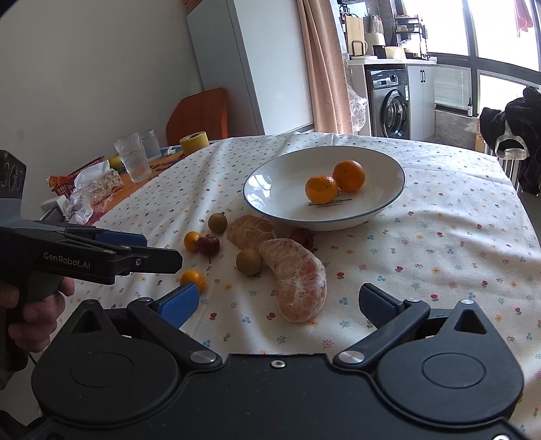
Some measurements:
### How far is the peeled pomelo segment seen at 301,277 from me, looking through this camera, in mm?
About 207 mm from the camera.

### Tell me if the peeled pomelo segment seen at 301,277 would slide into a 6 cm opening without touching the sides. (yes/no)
yes

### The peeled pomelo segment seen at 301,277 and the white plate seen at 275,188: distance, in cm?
Around 18.1 cm, point to point.

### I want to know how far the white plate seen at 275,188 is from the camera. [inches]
14.2 in from the camera.

